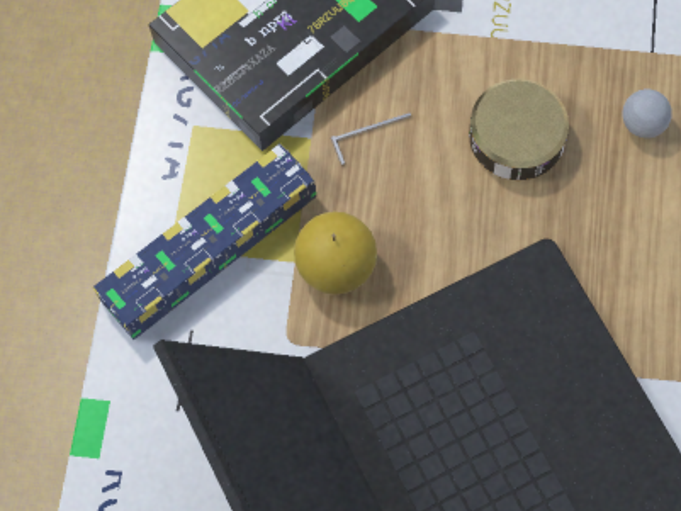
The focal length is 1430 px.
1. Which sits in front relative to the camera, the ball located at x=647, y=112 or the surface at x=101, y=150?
ball located at x=647, y=112
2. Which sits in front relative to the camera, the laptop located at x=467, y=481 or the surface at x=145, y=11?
laptop located at x=467, y=481
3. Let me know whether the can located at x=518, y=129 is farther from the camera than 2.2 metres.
no
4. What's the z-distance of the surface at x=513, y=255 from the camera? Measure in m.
1.20
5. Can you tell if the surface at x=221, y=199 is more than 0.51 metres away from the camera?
yes
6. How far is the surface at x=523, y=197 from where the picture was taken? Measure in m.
1.23
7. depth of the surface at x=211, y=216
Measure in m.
1.19
